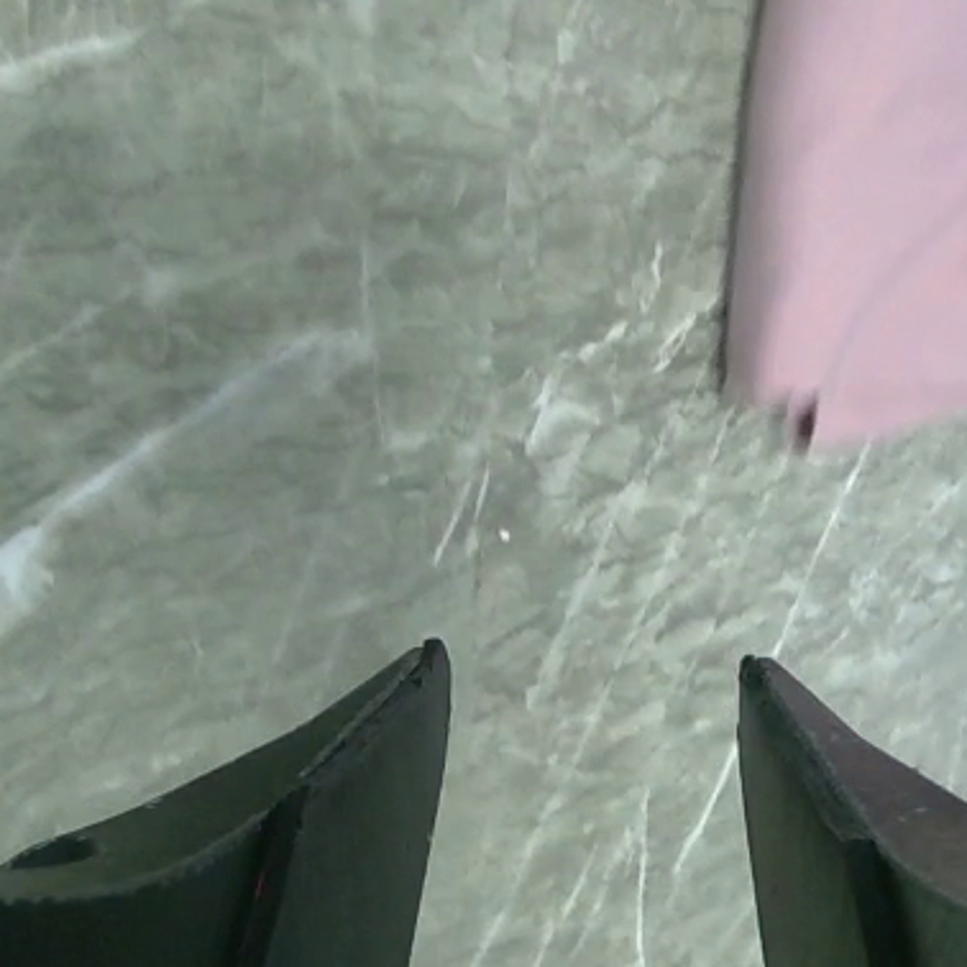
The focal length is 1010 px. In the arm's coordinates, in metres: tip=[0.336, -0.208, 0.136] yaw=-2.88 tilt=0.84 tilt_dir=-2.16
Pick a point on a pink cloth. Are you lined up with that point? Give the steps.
Pink cloth: at (945, 259)
Where the gripper would land, going straight down: (275, 482)
Offset right in the image ≈ 0.213 m
Offset up in the image ≈ 0.044 m
Image right, in the arm's axes = (cos(yaw), sin(yaw)) = (cos(-2.88), sin(-2.88)) = (-0.966, -0.259)
Image up, in the arm's axes = (-sin(yaw), cos(yaw)) = (0.259, -0.966)
Move = offset right × image right + offset up × image up = 0.213 × (-0.966, -0.259) + 0.044 × (0.259, -0.966) = (-0.194, -0.098) m
Target = tip + move = (0.336, -0.208) + (-0.194, -0.098) = (0.142, -0.306) m
Distance to move = √((-0.194)² + (-0.098)²) = 0.217 m
Lined up (within 0.02 m)? 0.217 ≥ 0.02, so no
